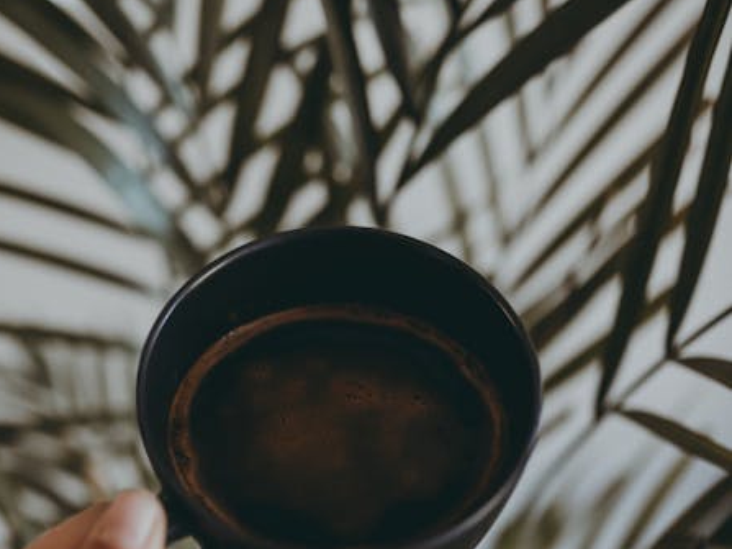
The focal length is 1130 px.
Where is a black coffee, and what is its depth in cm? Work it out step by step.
Pixel: (336, 426)
Opposite edges: (169, 423), (503, 430)
Size in the image = √((503 - 169)² + (430 - 423)²) = 334 px
True size ≈ 8.0 cm
Distance from the camera = focal length × true size / size in the image = 1130 × 8.0 / 334 = 27.1 cm
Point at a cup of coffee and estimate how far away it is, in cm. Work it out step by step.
Pixel: (334, 418)
Opposite edges: (171, 517), (511, 310)
Size in the image = √((511 - 171)² + (517 - 310)²) = 398 px
True size ≈ 9.5 cm
Distance from the camera = focal length × true size / size in the image = 1130 × 9.5 / 398 = 27.0 cm
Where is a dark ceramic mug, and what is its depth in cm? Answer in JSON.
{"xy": [331, 284], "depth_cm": 28.9}
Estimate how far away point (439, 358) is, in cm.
28.4
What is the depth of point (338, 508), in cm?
25.5
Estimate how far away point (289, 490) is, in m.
0.26
